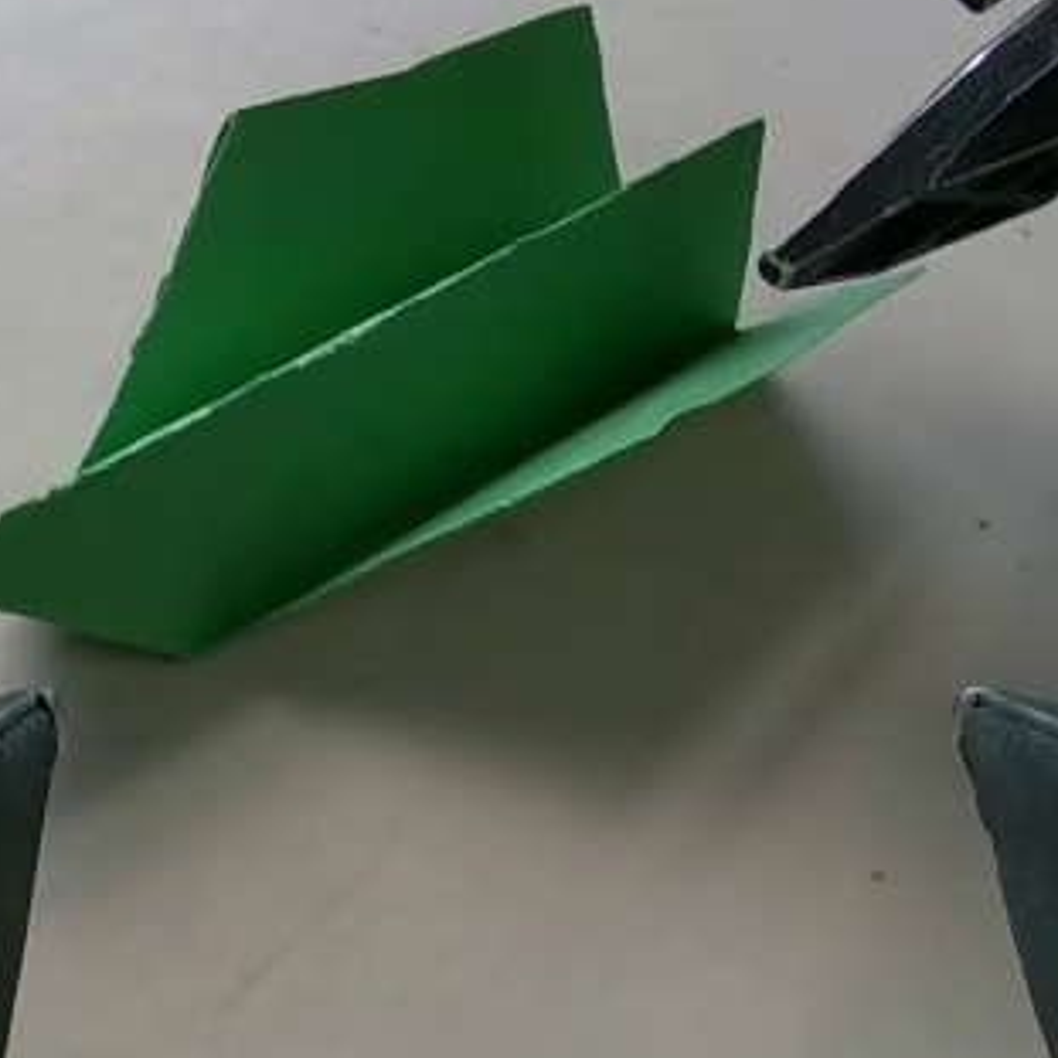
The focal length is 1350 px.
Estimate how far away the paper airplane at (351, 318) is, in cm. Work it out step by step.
True span ≈ 6.1 cm
Edges: (250, 105), (452, 529)
Span in the image = √((452 − 250)² + (529 − 105)²) = 470 px
Distance from the camera = focal length × true span ÷ span in the image = 1350 × 6.1 ÷ 470 = 17.5 cm
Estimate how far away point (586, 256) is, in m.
0.18
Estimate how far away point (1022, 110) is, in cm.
16.0
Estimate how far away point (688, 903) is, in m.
0.16
